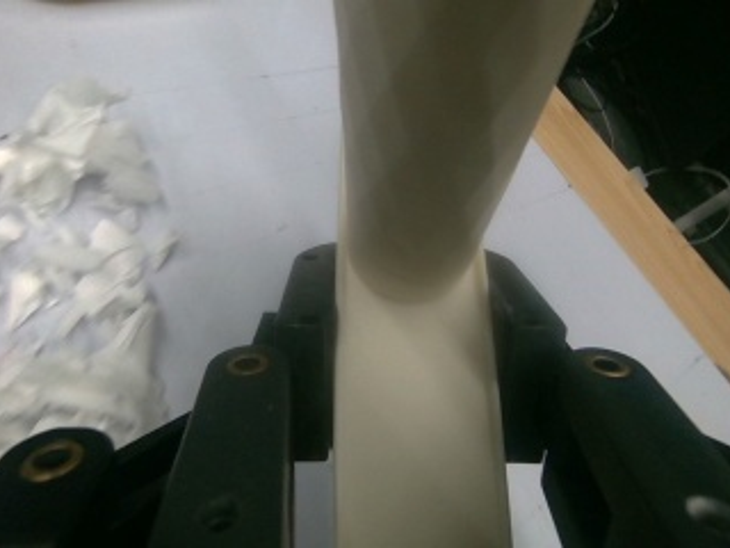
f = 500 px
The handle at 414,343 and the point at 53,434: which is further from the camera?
the handle at 414,343
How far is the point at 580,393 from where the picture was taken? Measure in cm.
6.9 cm
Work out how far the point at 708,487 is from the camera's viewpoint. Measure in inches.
2.1 in
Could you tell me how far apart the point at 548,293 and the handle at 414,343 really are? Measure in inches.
7.3 in
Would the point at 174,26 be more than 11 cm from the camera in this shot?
yes
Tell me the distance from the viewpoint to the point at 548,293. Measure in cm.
25.4 cm
